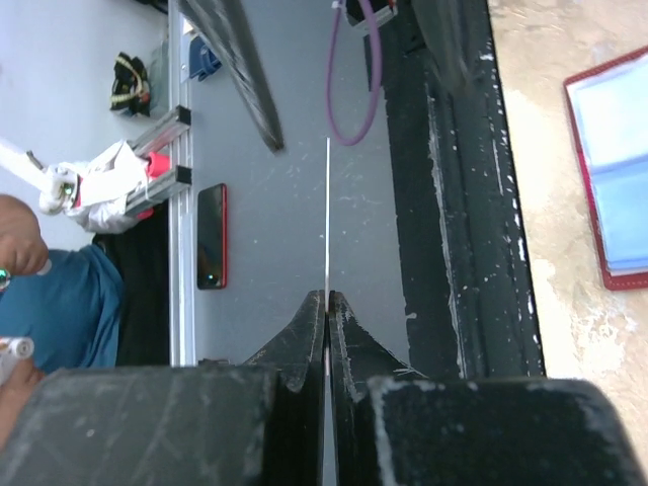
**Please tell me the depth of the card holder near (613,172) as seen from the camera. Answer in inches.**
10.4

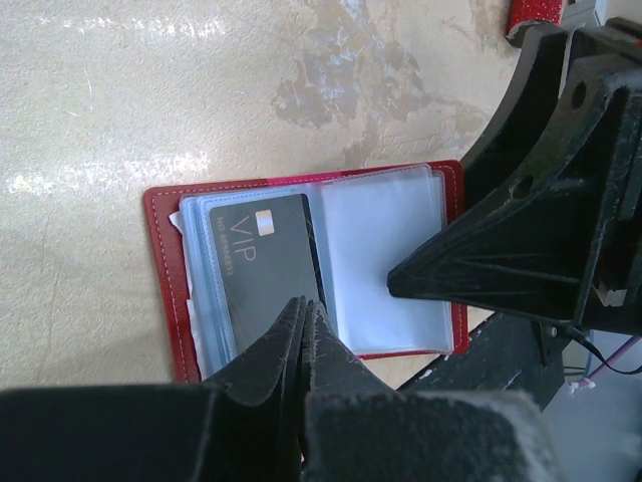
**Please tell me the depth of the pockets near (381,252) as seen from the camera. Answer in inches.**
7.7

